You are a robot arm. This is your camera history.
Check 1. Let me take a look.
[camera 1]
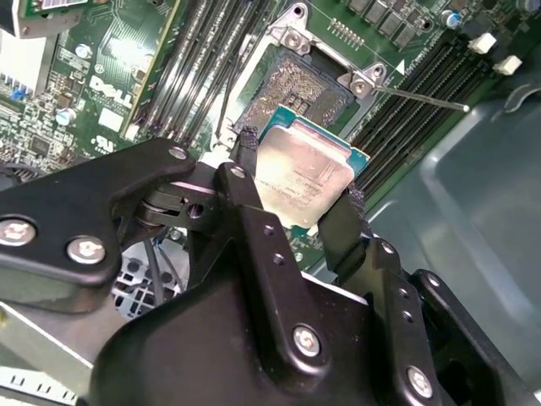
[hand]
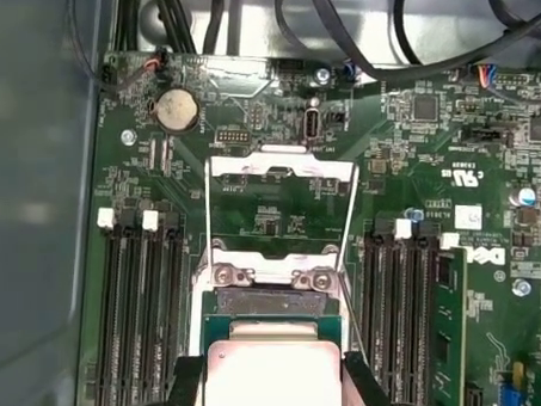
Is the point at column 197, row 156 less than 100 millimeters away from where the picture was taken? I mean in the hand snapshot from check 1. No
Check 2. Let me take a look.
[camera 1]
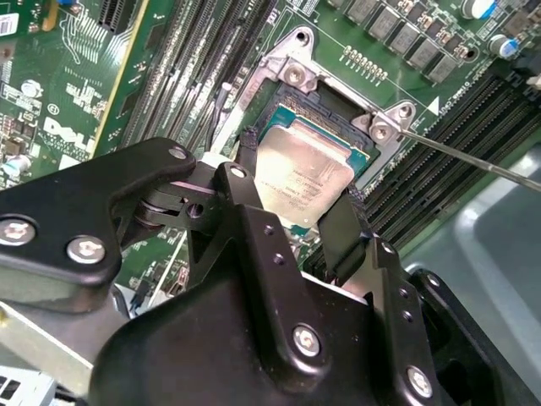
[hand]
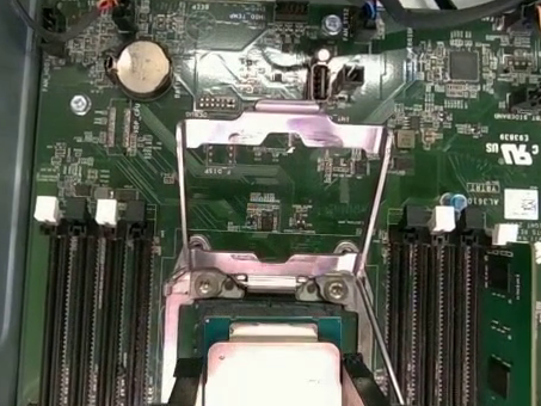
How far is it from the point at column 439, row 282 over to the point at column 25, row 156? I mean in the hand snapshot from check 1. ~183 millimeters
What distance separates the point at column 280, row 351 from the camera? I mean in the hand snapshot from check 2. ~151 millimeters
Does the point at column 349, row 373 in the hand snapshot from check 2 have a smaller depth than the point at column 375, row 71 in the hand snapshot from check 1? Yes
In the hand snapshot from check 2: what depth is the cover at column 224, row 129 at ~133 millimeters
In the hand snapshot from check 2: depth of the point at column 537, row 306 ~183 millimeters
